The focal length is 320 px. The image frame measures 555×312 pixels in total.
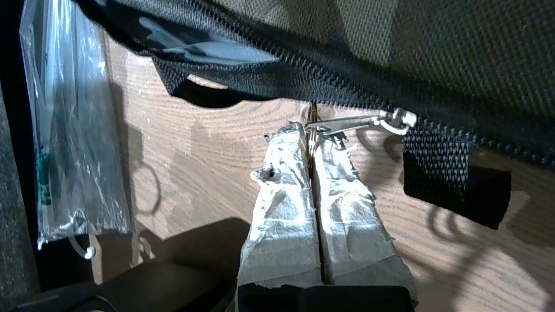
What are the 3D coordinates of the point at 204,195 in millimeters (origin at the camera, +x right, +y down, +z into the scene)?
(-97, 53, 426)

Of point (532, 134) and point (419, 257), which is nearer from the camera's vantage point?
point (532, 134)

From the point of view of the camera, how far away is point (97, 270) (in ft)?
2.318

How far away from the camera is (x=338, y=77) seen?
88 mm

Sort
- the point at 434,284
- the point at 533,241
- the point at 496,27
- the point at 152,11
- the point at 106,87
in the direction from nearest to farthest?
1. the point at 496,27
2. the point at 152,11
3. the point at 533,241
4. the point at 434,284
5. the point at 106,87

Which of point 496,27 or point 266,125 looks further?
point 266,125

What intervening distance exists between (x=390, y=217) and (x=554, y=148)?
22.8 cm

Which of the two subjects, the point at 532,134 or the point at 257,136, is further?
the point at 257,136

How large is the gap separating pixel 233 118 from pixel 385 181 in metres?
0.178

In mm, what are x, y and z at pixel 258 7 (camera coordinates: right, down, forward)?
(-6, -45, 96)

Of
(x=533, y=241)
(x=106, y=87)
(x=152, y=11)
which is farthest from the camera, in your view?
(x=106, y=87)

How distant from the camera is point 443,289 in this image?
0.274m

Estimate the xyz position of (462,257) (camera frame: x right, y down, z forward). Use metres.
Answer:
(0.151, 0.083, 0.258)

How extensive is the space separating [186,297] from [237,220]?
4.22 inches

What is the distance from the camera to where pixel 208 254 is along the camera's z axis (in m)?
0.451

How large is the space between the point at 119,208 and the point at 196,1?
52.1cm

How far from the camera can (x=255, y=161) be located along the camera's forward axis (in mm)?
359

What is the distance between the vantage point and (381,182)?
280 mm

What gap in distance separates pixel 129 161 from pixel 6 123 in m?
0.180

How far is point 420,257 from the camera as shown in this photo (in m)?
0.279

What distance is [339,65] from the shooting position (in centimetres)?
8.7

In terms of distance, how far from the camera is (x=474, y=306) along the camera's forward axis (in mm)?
263

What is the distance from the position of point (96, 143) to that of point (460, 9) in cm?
53.4
